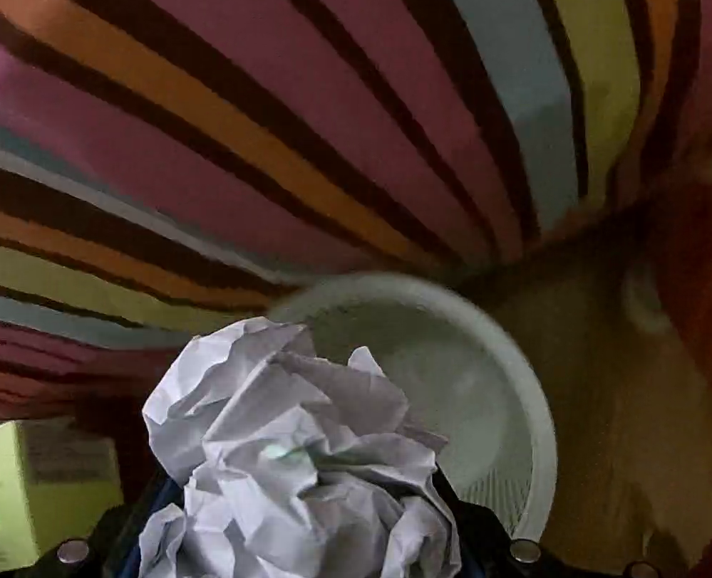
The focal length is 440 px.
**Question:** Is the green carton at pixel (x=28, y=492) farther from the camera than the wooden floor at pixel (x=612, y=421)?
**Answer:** No

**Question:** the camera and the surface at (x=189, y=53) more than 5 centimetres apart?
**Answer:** Yes

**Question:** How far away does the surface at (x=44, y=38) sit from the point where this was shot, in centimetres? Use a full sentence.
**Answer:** Seen from the camera, the surface at (x=44, y=38) lies at a depth of 8.4 centimetres.

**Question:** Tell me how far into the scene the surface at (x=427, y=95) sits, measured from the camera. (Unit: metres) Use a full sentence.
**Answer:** The distance from the camera to the surface at (x=427, y=95) is 0.151 metres.

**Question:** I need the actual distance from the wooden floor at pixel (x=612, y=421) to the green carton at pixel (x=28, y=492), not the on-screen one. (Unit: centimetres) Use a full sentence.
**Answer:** The straight-line distance between the wooden floor at pixel (x=612, y=421) and the green carton at pixel (x=28, y=492) is 49.4 centimetres.

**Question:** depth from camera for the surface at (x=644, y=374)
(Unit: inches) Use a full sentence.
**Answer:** Along the camera's viewing axis, the surface at (x=644, y=374) is 15.4 inches out.

